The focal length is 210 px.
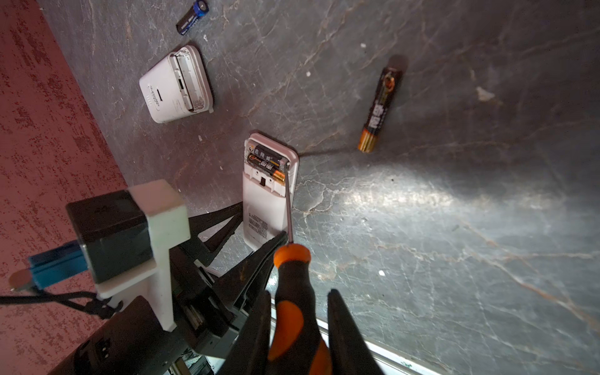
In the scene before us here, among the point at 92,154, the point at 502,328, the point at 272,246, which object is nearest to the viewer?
the point at 502,328

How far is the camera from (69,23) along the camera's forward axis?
0.386m

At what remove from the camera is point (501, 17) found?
0.084 metres

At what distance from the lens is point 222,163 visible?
0.244 meters

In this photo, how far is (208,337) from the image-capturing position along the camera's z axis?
0.145m

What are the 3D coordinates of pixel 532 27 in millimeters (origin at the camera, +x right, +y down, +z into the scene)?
(90, -55, 80)

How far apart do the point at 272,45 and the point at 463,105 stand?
12.2 centimetres

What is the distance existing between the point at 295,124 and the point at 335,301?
0.397ft

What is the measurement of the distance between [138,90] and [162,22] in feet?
0.455

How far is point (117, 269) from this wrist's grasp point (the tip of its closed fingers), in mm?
89

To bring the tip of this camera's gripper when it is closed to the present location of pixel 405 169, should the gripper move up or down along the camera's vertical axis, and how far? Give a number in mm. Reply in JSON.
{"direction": "up", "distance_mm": 57}

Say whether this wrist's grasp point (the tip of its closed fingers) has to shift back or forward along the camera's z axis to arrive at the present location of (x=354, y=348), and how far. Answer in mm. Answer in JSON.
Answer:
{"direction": "back", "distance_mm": 38}

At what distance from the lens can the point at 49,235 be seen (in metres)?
0.502

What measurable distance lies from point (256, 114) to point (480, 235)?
173 millimetres

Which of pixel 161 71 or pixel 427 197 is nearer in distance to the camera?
pixel 427 197

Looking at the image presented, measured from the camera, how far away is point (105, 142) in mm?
587

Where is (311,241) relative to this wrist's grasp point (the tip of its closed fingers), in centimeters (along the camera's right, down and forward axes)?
(1.6, 0.2, 10.6)

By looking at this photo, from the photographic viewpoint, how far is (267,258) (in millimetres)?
186

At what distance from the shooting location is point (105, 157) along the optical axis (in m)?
0.583

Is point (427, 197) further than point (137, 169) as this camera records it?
No

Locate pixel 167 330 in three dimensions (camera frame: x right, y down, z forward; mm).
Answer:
(-90, 97, 147)

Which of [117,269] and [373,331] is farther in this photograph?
[373,331]

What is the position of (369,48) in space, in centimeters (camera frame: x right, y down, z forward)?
(4.0, -6.8, 11.5)

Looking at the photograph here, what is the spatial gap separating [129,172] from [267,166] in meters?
0.500

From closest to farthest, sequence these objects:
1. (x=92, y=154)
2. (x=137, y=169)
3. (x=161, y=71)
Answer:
(x=161, y=71) < (x=137, y=169) < (x=92, y=154)

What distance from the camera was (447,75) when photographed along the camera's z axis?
9.9cm

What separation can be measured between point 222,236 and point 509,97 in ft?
0.797
